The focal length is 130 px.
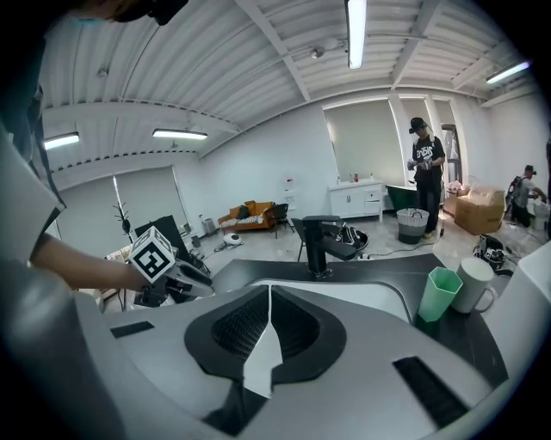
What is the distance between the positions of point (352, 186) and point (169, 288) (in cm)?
267.3

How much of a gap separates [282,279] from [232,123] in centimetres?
364.1

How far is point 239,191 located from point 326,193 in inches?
92.16

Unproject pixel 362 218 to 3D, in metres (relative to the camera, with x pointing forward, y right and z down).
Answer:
(2.411, 1.847, -0.047)

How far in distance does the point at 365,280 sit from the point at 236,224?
3.27 metres

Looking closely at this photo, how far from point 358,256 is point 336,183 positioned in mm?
1790

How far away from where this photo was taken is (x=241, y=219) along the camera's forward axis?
11.224 ft

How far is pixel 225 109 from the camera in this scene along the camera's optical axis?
2.09 m

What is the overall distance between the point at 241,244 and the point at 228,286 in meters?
2.40

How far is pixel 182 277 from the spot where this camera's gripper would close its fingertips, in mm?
233

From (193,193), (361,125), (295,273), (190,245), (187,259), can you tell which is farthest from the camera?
(193,193)

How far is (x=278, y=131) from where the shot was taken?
2728 millimetres

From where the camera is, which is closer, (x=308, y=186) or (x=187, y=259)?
(x=187, y=259)

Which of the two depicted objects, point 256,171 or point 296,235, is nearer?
point 296,235

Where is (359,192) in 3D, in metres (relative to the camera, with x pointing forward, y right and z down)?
(2.116, 1.584, -0.534)

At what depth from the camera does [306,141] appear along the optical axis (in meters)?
2.59

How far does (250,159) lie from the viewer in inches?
126.59

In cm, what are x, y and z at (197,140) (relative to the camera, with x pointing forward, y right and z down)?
(298.1, -210.1, -224.1)

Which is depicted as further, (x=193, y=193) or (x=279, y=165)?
(x=193, y=193)

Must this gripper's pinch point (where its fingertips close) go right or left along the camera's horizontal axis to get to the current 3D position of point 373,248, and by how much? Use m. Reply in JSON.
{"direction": "right", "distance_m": 1.334}

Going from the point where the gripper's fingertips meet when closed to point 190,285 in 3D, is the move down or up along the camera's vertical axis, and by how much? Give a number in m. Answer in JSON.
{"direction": "down", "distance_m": 0.087}

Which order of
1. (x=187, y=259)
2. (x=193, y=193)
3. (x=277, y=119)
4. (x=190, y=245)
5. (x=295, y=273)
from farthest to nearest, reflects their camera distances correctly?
(x=193, y=193) > (x=190, y=245) > (x=277, y=119) > (x=187, y=259) > (x=295, y=273)

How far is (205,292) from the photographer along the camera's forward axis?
261 mm

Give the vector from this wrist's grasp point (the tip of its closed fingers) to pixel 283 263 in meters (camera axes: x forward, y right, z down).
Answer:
(0.374, 0.046, 0.109)

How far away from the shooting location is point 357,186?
2107 millimetres

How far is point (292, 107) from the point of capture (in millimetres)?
2249

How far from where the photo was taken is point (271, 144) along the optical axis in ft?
9.50
